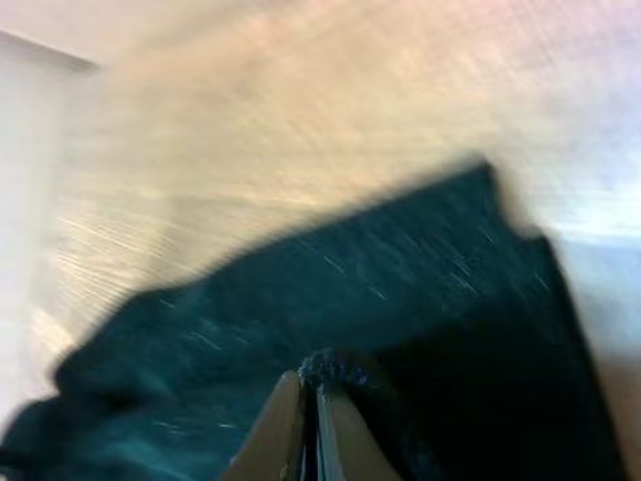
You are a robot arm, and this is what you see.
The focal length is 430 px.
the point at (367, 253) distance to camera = 23.6 cm
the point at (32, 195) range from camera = 68.5 cm
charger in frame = no
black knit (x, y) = (422, 307)
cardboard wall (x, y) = no cardboard wall visible
